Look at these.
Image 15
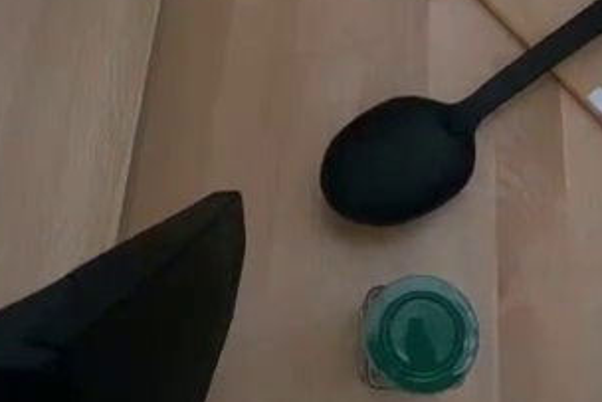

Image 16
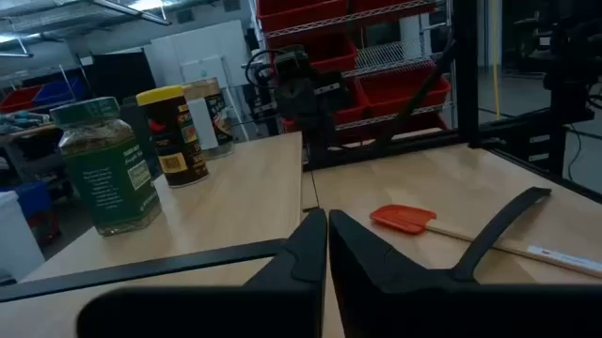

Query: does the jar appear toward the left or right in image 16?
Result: left
